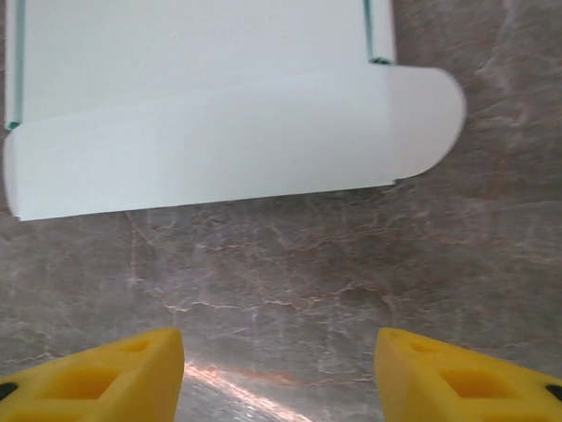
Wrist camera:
(1) Give me the range from the camera to the point at 545,225. Give it in mm.
Solution: The depth is 138mm.
(2) Which one is less deep in the scene, the point at 35,306 or the point at 141,80?
Solution: Pretty sure it's the point at 141,80.
(3) Can you tell if the point at 518,354 is closer to the camera than the point at 79,374?
Solution: no
(4) Please report how much more distance separates the camera from the point at 538,213 than from the point at 413,367. Give it in mm.
Solution: It's 69mm farther away.
